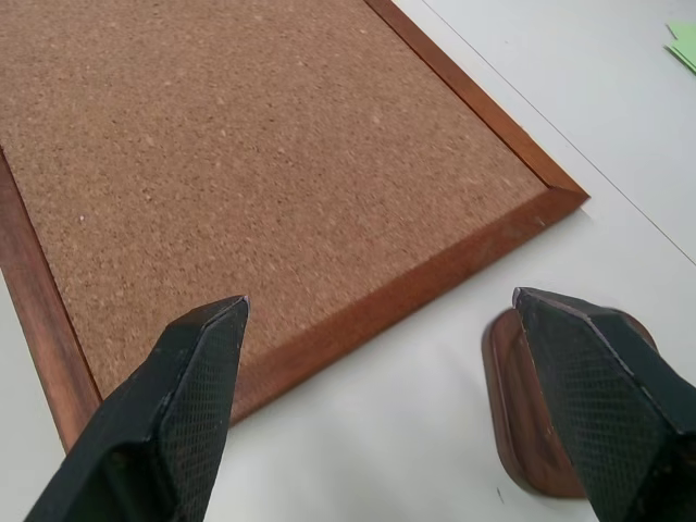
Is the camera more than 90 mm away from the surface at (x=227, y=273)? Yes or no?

yes

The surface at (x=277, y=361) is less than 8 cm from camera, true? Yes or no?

no

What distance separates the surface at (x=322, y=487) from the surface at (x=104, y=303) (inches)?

5.1

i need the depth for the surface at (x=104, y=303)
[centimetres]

19.8

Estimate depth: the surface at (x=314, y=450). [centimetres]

18.6

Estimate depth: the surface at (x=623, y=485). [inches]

2.6

